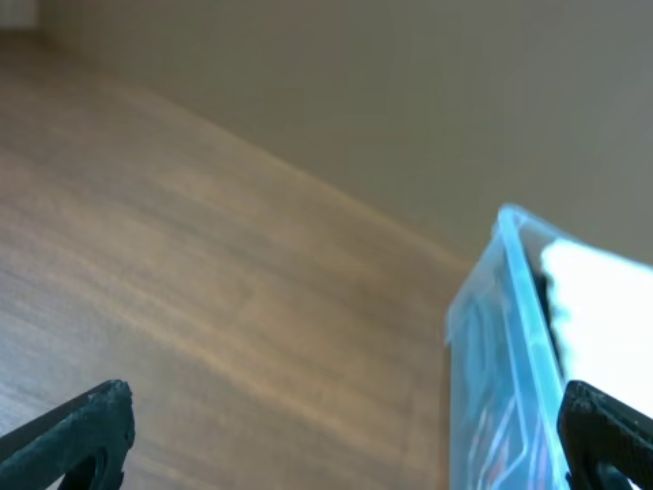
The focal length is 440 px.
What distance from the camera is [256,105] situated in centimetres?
61.2

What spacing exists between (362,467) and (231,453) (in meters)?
0.090

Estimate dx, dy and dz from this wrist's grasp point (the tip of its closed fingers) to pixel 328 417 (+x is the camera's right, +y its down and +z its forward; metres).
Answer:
(-0.002, 0.091, 0.226)

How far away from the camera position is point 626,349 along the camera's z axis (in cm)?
32.1

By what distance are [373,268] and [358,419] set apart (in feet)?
0.686

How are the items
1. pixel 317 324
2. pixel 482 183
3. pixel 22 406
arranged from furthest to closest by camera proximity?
pixel 482 183 → pixel 317 324 → pixel 22 406

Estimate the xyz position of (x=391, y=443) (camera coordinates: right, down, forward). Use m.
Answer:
(0.048, 0.147, 0.325)

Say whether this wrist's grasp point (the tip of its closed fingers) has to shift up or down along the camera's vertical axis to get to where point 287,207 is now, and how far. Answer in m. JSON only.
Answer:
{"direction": "up", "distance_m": 0.079}

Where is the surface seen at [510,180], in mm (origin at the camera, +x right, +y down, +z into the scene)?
(243, -85, 569)

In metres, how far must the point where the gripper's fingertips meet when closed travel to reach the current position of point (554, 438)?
0.155

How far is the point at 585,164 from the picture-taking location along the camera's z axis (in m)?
0.534

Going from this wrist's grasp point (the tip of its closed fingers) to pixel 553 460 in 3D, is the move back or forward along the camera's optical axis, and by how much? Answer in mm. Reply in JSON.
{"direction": "forward", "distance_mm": 96}

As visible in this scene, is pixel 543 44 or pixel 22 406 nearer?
pixel 22 406

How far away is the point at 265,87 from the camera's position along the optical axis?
597 mm

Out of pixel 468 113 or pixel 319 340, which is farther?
pixel 468 113

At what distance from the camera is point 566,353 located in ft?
1.026

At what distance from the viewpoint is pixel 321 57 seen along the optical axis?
1.838 feet

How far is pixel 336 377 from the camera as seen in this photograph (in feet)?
1.161

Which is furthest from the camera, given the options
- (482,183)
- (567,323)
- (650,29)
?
(482,183)

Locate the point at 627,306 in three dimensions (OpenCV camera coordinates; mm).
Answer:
(257, 53, 360)

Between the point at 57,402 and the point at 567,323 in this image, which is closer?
the point at 57,402

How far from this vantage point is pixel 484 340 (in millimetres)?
371

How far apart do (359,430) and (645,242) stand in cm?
48.5

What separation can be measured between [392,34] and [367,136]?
0.128 m

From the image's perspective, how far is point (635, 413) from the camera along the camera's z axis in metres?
0.072

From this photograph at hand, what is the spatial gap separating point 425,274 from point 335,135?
223 mm

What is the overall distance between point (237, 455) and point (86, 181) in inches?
11.49
